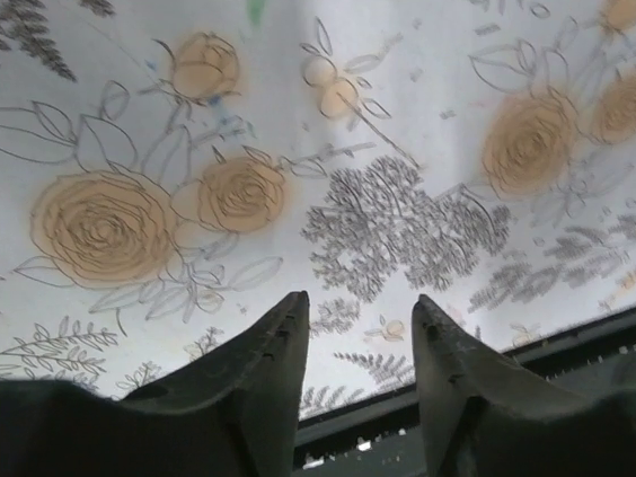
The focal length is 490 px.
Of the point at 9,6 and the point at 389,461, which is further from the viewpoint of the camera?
the point at 389,461

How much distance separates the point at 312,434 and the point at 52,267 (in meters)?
0.14

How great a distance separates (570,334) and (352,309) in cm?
12.9

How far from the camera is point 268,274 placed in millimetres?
175

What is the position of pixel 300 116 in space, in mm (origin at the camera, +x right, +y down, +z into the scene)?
(-5, -37, 148)

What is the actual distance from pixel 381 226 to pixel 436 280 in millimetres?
39

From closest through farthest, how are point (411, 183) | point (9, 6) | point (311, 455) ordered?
point (9, 6) < point (411, 183) < point (311, 455)

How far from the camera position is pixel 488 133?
16.7 cm

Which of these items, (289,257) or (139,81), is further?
(289,257)

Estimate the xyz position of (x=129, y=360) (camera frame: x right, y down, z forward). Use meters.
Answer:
(-0.067, 0.043, 0.179)

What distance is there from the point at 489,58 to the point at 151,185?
11.3 cm

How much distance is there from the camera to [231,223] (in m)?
0.16

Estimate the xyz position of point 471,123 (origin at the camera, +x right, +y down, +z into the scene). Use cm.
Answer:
(5.3, -4.0, 16.3)

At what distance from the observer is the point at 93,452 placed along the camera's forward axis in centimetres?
4.1

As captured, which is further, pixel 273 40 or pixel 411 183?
pixel 411 183

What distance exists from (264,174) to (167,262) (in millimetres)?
43

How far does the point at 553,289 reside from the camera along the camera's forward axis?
0.715 ft

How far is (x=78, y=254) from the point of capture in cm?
15.4

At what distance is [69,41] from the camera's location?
12.5 cm

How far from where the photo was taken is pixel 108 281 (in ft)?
0.53

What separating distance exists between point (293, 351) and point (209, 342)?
0.07 meters

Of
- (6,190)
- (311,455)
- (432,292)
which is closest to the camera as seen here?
(6,190)

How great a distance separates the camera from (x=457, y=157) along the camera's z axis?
0.554 feet
